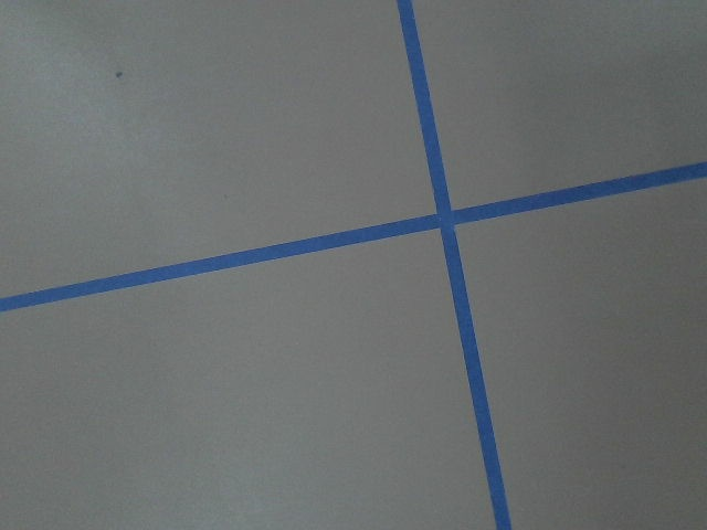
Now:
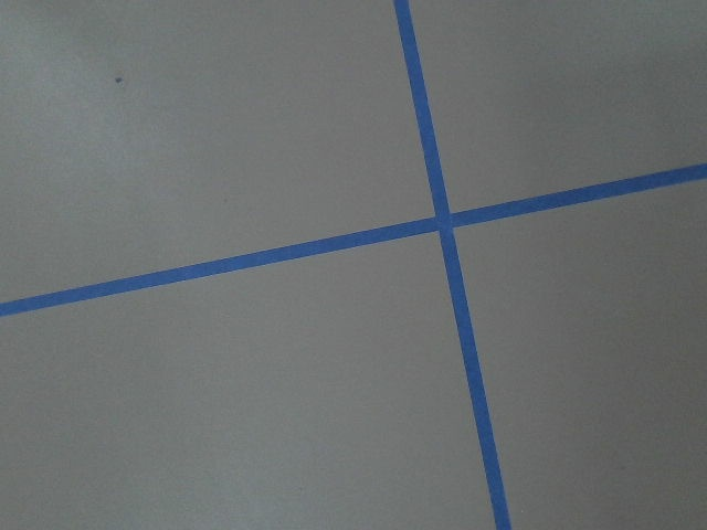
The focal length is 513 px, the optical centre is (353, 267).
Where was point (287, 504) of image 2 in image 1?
[287, 501]
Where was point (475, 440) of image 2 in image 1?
[475, 437]
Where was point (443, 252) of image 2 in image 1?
[444, 249]
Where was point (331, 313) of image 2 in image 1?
[332, 309]
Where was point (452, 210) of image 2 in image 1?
[453, 207]
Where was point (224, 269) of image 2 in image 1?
[225, 266]
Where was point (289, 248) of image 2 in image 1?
[290, 245]
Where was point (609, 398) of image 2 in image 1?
[609, 396]
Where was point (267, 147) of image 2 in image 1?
[269, 143]
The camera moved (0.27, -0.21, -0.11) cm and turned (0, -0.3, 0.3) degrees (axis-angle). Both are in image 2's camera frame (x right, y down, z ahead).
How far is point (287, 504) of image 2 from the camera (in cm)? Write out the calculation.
Match in image 1: (287, 501)
Lens distortion: small
With the camera's turn undone = (287, 501) rotated by (0, 0.3, -0.3) degrees = (291, 501)
Disparity in x = 291 - 287 = 4 px, too small to triangulate
Estimated depth ≈ 37.0 cm
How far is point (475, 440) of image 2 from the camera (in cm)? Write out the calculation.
Match in image 1: (475, 437)
Lens distortion: small
With the camera's turn undone = (475, 437) rotated by (0, 0.3, -0.3) degrees = (479, 437)
Disparity in x = 479 - 475 = 4 px, too small to triangulate
Estimated depth ≈ 35.5 cm
